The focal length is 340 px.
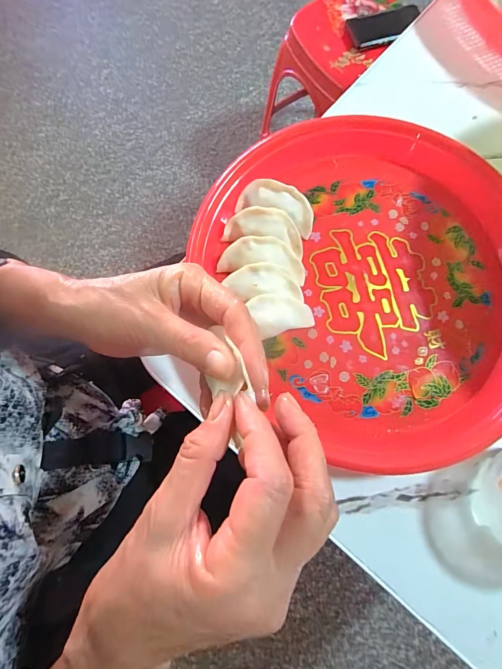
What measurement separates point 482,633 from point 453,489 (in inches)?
4.05

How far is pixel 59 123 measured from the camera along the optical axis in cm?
106.8

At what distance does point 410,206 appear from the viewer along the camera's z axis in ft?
1.105

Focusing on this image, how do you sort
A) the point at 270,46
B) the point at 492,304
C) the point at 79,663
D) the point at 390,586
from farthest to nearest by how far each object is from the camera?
1. the point at 270,46
2. the point at 492,304
3. the point at 390,586
4. the point at 79,663

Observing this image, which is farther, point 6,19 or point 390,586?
point 6,19

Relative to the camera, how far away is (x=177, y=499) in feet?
0.518

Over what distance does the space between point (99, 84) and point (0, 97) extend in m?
0.318

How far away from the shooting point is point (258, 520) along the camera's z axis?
5.52 inches

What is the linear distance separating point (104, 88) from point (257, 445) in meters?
1.363

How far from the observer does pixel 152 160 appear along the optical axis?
1.062 metres

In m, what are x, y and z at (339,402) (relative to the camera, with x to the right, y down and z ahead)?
(0.078, 0.058, 0.305)

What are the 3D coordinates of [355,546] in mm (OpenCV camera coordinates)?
(85, 171, 291)

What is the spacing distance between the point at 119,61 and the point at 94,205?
53.6 centimetres

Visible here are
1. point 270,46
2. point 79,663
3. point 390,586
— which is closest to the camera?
point 79,663

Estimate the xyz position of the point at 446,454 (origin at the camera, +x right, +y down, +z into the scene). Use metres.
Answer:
(0.153, 0.092, 0.275)

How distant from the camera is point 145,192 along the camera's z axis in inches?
41.63

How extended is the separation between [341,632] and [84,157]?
4.849 ft

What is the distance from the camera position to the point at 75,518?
0.990ft

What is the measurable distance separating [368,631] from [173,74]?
5.552 ft

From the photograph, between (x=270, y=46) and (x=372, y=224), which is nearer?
(x=372, y=224)

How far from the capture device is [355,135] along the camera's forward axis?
0.331 m

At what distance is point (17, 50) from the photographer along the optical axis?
3.634 ft

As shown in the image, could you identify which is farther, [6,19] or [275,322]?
[6,19]
